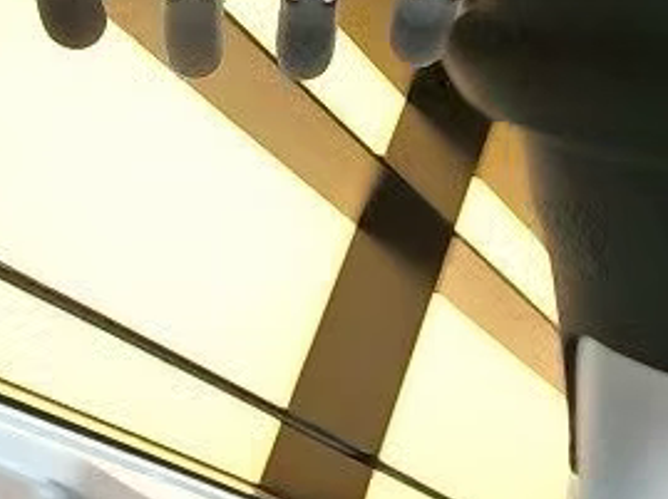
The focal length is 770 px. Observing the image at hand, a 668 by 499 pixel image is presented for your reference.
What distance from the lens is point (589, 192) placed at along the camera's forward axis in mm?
68

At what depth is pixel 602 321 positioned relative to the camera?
3.01 inches

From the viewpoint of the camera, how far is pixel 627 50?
0.192 ft

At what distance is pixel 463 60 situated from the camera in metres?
0.07

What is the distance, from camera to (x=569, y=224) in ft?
0.24

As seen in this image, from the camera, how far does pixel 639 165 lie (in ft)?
0.21
